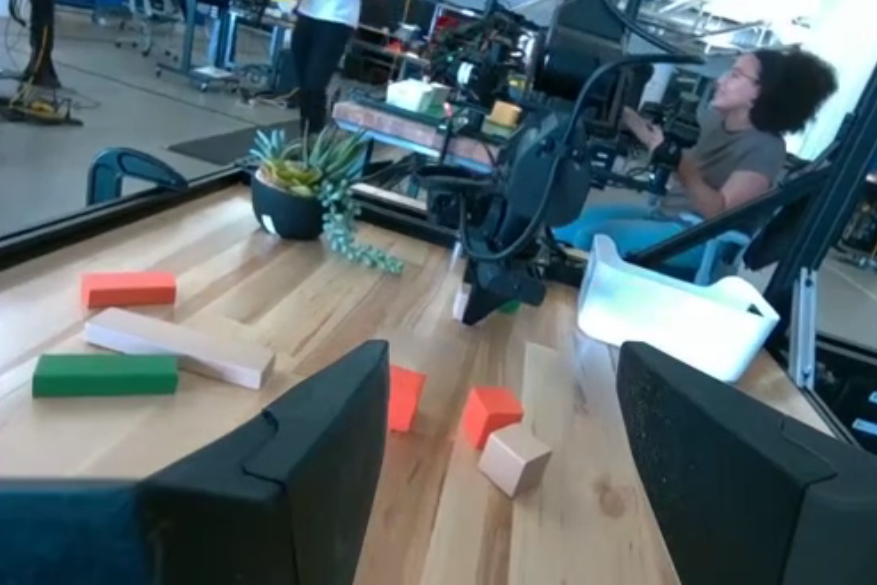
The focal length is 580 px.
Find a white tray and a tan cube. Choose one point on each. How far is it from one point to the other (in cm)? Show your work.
White tray: at (639, 306), depth ≈ 59.9 cm
Tan cube: at (516, 454), depth ≈ 35.4 cm
Offset in the image plane ≈ 16.8 cm
Depth offset = 59.9 − 35.4 = 24.5 cm
Straight-line distance = √(offset in the image plane² + depth offset²) = √(16.8² + 24.5²) = 29.7 cm
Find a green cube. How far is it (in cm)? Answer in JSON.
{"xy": [73, 374], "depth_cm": 33.4}
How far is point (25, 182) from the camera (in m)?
2.710
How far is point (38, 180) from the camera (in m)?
2.748
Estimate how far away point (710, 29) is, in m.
3.949
